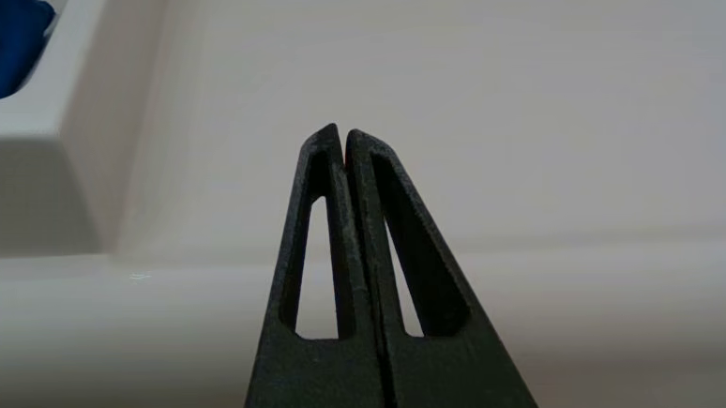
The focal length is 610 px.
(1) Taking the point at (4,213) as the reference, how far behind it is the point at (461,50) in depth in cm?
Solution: 12.0
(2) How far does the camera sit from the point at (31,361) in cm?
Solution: 17.9
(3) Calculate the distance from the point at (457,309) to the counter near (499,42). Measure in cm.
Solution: 24.7
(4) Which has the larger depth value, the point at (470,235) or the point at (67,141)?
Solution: point at (470,235)
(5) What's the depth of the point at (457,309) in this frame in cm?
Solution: 8.9
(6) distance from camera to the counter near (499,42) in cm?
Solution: 30.9
